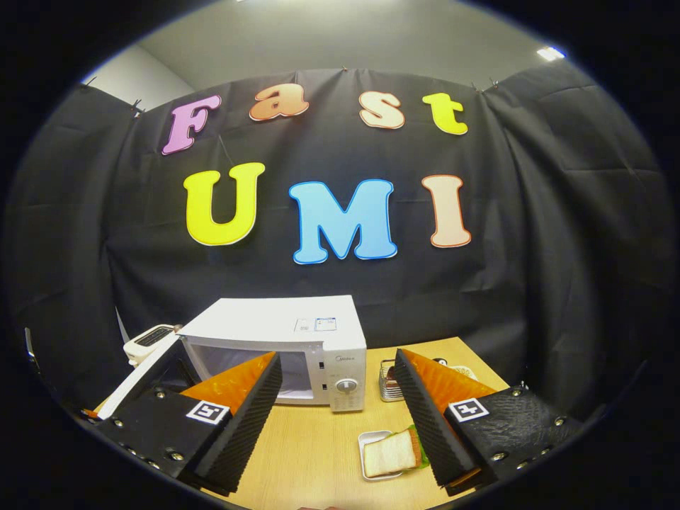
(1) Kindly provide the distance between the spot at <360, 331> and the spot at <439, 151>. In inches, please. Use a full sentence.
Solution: The estimated distance from the spot at <439, 151> to the spot at <360, 331> is 31.3 in.
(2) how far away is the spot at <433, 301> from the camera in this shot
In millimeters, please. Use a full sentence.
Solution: The range from the camera to the spot at <433, 301> is 777 mm.
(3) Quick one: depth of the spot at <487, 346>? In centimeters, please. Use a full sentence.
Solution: The range from the camera to the spot at <487, 346> is 75.2 cm.
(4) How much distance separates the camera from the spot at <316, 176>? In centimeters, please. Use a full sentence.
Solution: The spot at <316, 176> lies at roughly 72.1 cm from the camera.
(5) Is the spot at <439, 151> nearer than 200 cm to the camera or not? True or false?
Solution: true
